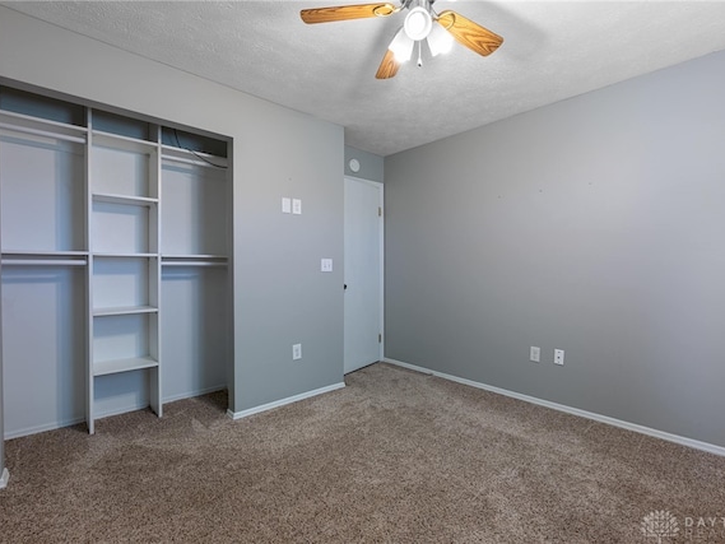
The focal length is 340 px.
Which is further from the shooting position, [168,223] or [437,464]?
[168,223]

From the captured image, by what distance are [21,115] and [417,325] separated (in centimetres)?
343

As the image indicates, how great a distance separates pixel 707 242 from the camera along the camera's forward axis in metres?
2.02

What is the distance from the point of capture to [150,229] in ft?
8.78

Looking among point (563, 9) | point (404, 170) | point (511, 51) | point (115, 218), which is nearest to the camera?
point (563, 9)

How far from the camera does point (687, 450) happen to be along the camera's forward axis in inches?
80.2

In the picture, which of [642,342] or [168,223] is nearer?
[642,342]

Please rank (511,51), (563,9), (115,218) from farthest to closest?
(115,218) > (511,51) > (563,9)

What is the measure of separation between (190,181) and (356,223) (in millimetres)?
1620

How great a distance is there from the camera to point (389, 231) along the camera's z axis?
399 centimetres

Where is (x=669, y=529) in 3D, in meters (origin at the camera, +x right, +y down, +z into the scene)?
(1.35, 1.13, 1.46)

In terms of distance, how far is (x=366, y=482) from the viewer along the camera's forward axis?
1809 millimetres

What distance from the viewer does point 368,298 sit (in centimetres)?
393

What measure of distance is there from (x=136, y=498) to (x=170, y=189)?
85.1 inches

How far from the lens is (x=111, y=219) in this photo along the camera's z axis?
260cm

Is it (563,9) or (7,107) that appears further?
(7,107)

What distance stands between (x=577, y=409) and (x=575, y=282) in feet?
3.19

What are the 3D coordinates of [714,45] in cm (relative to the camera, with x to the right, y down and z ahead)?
(203, -131, 190)

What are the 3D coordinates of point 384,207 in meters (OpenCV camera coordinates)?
(0.27, -0.77, 4.04)

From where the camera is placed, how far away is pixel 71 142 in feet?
7.79

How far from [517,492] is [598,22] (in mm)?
2449

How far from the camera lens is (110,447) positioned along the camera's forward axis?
2165mm

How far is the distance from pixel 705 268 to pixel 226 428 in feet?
10.7
